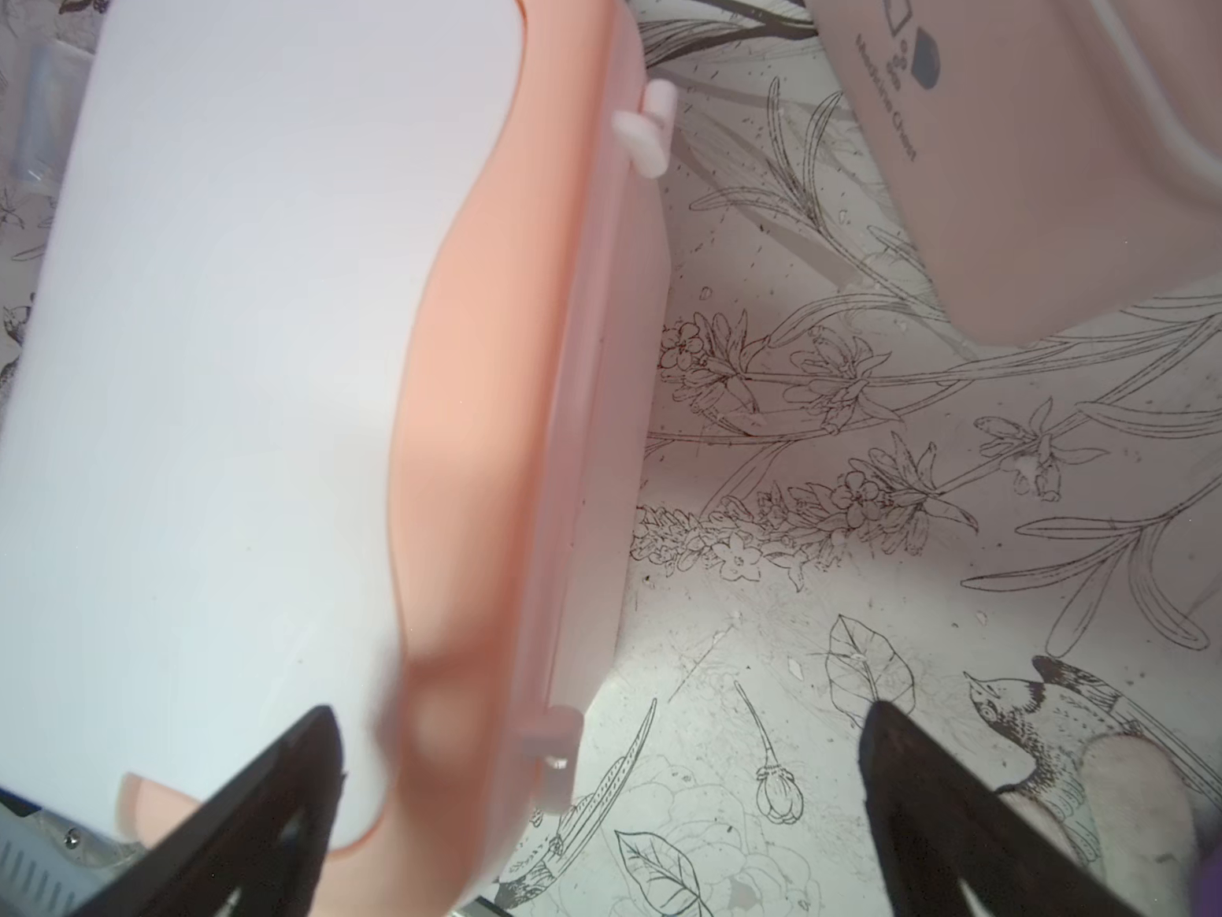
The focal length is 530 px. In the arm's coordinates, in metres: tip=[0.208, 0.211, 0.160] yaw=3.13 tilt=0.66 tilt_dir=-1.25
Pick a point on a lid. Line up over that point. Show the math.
Lid: at (178, 596)
Spot straight below the gripper: (684, 610)
Gap right in the image ≈ -0.097 m
Gap up in the image ≈ 0.020 m
Image right, in the arm's axes = (cos(yaw), sin(yaw)) = (cos(3.13), sin(3.13)) = (-1.000, 0.012)
Image up, in the arm's axes = (-sin(yaw), cos(yaw)) = (-0.012, -1.000)
Move = gap right × image right + gap up × image up = -0.097 × (-1.000, 0.012) + 0.020 × (-0.012, -1.000) = (0.097, -0.021) m
Target = tip + move = (0.208, 0.211) + (0.097, -0.021) = (0.305, 0.190) m
Length of the move = √(0.097² + (-0.021)²) = 0.099 m
Lined up to begin with (within 0.02 m)? 0.099 ≥ 0.02, so no
